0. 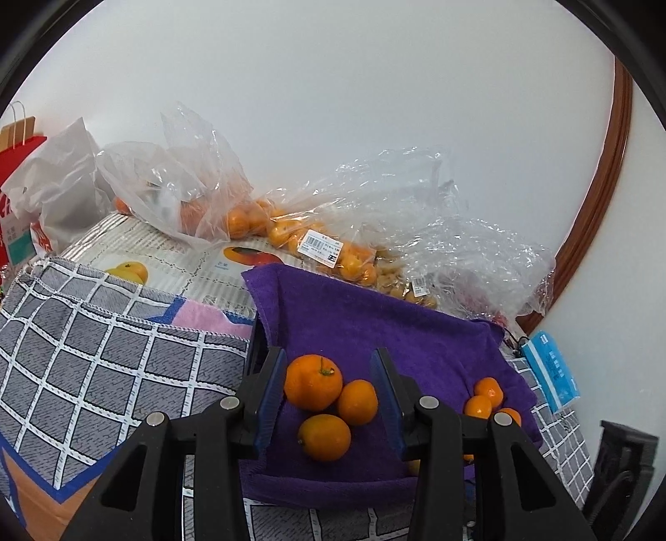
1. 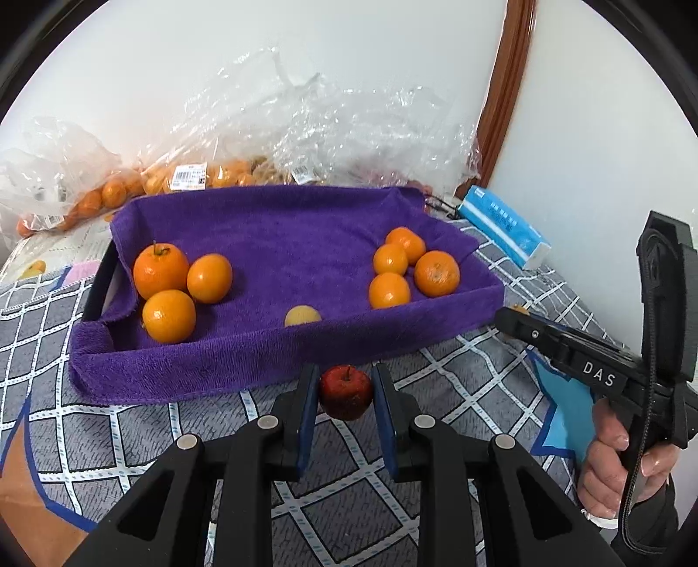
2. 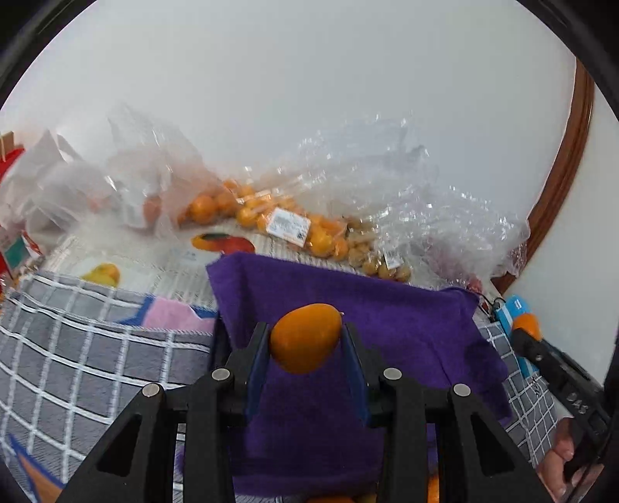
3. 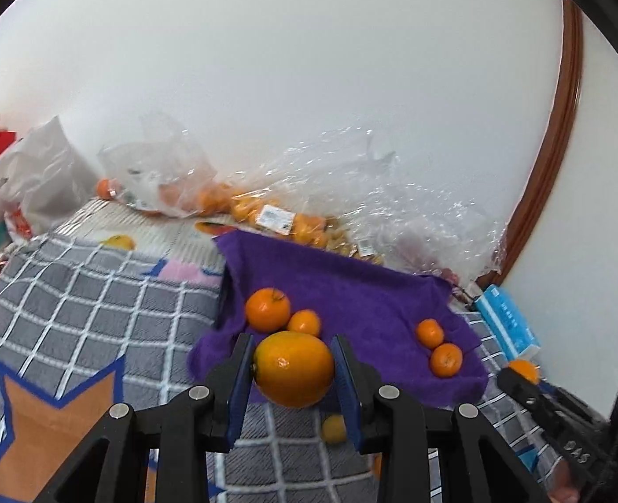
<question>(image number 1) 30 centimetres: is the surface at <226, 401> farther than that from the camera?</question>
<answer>nope</answer>
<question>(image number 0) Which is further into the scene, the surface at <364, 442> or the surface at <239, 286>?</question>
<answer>the surface at <239, 286></answer>
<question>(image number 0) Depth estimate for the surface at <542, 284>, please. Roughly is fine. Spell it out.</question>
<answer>forty-three centimetres</answer>
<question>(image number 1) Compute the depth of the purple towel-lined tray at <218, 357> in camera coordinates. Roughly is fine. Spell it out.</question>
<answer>twelve centimetres</answer>
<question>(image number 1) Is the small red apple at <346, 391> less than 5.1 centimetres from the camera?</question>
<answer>nope</answer>
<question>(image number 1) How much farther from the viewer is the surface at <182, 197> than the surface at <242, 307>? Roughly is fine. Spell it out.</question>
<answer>five centimetres</answer>
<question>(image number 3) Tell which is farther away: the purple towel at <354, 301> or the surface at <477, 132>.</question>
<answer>the surface at <477, 132></answer>
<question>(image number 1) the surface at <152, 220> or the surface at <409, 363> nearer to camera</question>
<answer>the surface at <409, 363></answer>
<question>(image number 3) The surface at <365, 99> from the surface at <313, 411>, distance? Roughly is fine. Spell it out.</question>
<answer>fifty centimetres</answer>
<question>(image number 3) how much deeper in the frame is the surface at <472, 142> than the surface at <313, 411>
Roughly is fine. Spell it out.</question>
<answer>thirty-one centimetres</answer>
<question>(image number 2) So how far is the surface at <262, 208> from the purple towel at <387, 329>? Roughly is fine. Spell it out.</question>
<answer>twenty-three centimetres</answer>
